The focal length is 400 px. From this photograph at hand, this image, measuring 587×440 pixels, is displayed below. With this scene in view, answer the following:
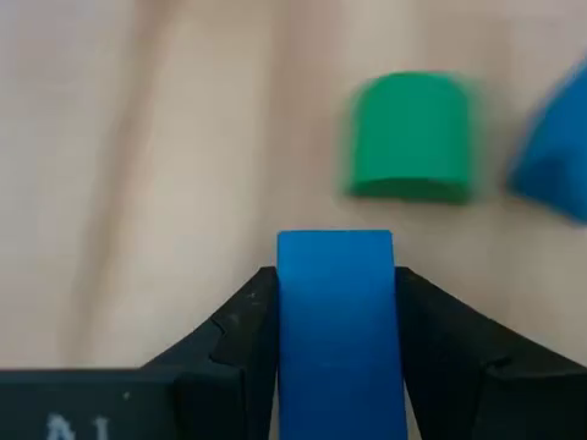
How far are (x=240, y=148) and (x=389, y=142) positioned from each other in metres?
0.04

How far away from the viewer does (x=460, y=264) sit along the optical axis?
0.10m

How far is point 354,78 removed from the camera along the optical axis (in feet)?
0.36

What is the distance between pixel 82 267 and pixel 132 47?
66 mm

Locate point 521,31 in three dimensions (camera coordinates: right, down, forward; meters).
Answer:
(0.064, -0.053, 0.110)

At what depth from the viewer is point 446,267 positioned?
3.87 inches

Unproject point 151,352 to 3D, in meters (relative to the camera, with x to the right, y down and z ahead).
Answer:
(-0.036, 0.033, 0.099)

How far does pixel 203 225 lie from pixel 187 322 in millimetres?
25

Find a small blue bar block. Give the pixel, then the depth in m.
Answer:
[336, 320], 0.086 m

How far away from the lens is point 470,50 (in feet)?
0.36

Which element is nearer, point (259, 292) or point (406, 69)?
point (259, 292)

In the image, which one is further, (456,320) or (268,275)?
(268,275)

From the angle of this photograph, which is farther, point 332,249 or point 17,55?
point 17,55

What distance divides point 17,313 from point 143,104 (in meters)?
0.07

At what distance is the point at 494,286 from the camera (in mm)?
95

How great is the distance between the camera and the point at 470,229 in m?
0.10

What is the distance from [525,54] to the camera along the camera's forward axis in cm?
10.8

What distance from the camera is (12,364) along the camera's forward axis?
100 millimetres
